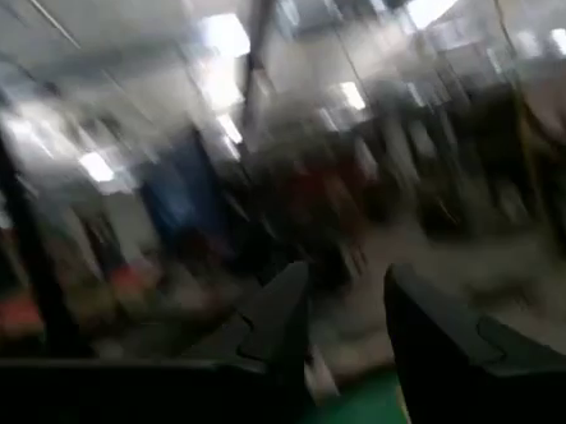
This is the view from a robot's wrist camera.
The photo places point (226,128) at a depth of 3.42 m.
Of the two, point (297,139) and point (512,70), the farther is point (297,139).
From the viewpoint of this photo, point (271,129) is 3.45 m away.
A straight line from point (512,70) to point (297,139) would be 1.70 m long.
